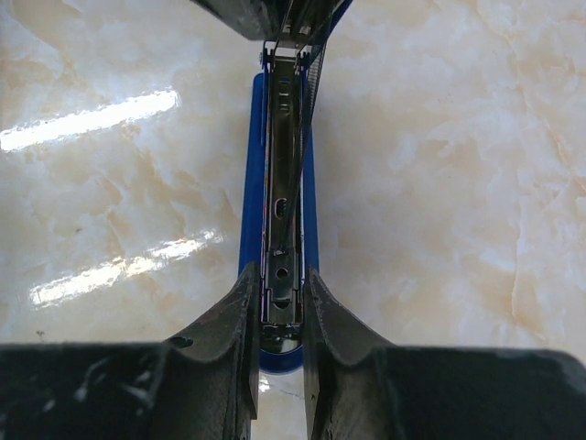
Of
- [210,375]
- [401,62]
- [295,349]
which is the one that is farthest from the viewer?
[401,62]

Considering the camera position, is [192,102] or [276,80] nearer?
[276,80]

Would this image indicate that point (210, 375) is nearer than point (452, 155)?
Yes

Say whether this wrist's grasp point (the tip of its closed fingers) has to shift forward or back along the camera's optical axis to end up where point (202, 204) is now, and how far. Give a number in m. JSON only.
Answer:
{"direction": "forward", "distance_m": 0.045}

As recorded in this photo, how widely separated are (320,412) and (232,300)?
45mm

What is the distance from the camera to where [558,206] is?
8.98 inches

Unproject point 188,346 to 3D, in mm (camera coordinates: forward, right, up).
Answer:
(67, -20, -23)

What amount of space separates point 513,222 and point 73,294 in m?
0.26

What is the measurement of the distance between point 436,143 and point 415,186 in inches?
1.20

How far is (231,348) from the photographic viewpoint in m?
0.07

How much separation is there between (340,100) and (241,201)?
8.3 cm

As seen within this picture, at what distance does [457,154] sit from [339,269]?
103mm

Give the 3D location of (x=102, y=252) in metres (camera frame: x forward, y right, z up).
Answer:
(0.185, -0.099, -0.015)

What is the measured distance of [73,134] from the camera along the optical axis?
0.612 ft

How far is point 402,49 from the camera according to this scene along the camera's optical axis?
0.22 m

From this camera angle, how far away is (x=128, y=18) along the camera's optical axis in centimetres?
19.4

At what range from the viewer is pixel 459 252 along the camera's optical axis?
0.706ft

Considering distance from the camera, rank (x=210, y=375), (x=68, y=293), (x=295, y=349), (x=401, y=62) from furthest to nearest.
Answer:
(x=401, y=62)
(x=68, y=293)
(x=295, y=349)
(x=210, y=375)

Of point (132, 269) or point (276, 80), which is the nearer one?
point (276, 80)

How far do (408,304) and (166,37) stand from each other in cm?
20.4

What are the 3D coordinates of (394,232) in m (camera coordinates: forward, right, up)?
(0.210, 0.059, -0.005)

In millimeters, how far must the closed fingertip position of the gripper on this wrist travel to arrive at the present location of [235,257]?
54

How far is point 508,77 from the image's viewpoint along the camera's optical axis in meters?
0.23

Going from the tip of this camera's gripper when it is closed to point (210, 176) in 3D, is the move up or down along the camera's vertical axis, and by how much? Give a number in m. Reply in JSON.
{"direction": "up", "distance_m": 0.046}

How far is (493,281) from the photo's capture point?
21.8 centimetres

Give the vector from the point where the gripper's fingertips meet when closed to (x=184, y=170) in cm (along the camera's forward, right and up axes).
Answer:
(4.5, -5.5, 4.9)

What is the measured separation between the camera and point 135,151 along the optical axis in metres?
0.19
